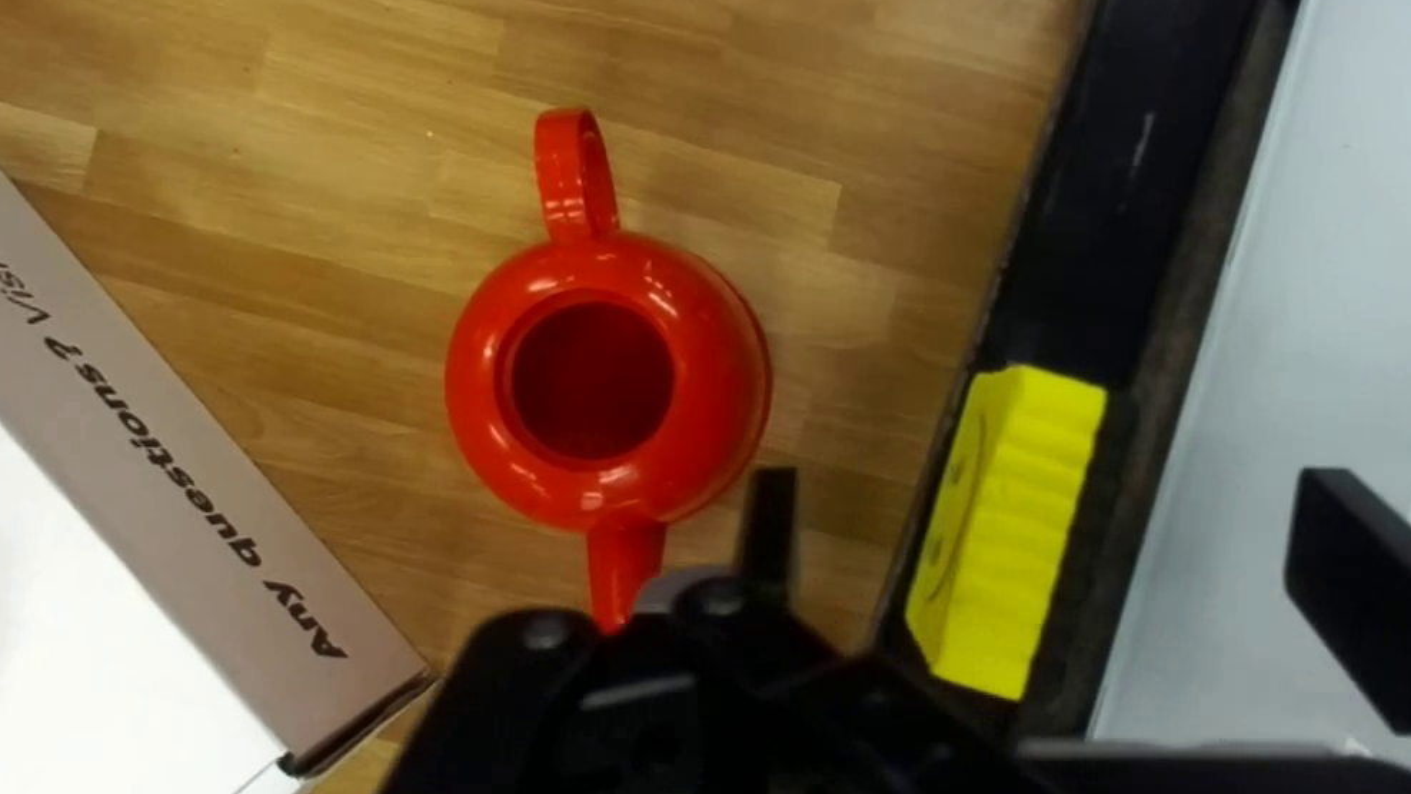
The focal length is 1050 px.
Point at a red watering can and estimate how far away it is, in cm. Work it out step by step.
Location: (722, 398)
Edges: (467, 464), (707, 265)
Apparent size = √((707 − 467)² + (464 − 265)²) = 312 px
Physical size ≈ 10.0 cm
Depth = focal length × physical size / apparent size = 1050 × 10.0 / 312 = 33.7 cm
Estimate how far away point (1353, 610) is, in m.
0.145
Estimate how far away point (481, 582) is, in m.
0.411
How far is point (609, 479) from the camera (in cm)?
32.9
